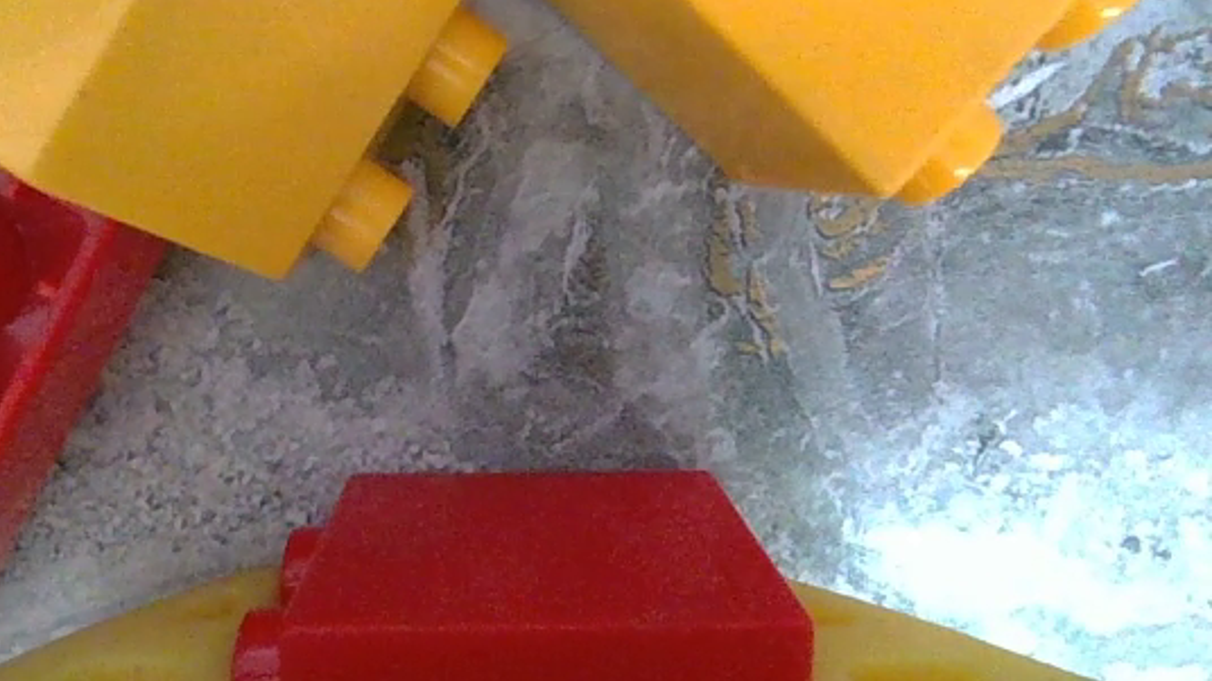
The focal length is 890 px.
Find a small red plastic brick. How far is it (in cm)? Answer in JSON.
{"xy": [570, 650], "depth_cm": 6.1}
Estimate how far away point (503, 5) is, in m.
0.087
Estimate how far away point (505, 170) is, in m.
0.090
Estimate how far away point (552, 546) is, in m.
0.073
